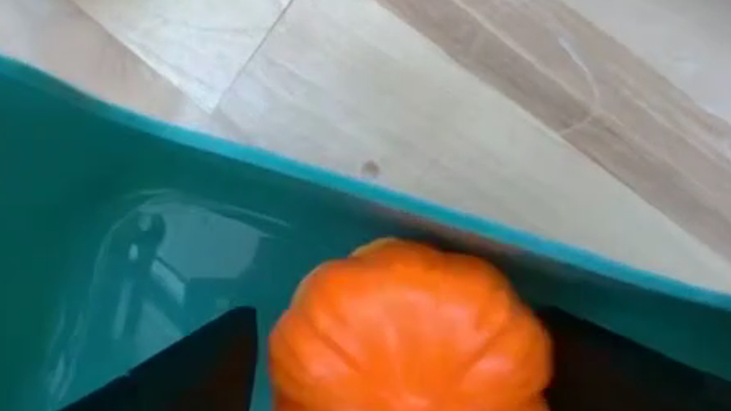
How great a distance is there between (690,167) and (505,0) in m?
0.054

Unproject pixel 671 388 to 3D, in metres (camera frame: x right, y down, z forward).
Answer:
(0.041, 0.025, 0.070)

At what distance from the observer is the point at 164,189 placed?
0.131 m

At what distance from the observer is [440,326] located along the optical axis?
0.082 metres

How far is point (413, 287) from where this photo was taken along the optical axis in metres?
0.084

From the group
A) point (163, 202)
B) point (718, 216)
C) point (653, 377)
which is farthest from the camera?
point (163, 202)

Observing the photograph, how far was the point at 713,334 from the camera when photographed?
10.9 cm

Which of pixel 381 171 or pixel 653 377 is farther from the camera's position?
pixel 381 171

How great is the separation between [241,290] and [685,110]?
10.7cm

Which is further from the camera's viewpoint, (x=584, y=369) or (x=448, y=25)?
(x=448, y=25)

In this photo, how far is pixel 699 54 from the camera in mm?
115

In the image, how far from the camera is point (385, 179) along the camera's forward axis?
0.126 meters

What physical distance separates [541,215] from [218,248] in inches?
3.01

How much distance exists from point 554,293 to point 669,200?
0.101ft

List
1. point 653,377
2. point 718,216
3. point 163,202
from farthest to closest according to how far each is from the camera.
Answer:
point 163,202, point 718,216, point 653,377

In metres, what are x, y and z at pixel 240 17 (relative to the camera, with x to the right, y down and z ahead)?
(-0.032, -0.048, 0.137)

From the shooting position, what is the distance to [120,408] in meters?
0.063

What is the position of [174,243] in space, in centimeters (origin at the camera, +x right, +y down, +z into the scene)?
(-4.8, 1.0, 13.1)

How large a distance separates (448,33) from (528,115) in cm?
2.7

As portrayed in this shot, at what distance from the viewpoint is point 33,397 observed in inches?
5.25

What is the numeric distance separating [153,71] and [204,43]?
0.016m

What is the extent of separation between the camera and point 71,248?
0.128 meters
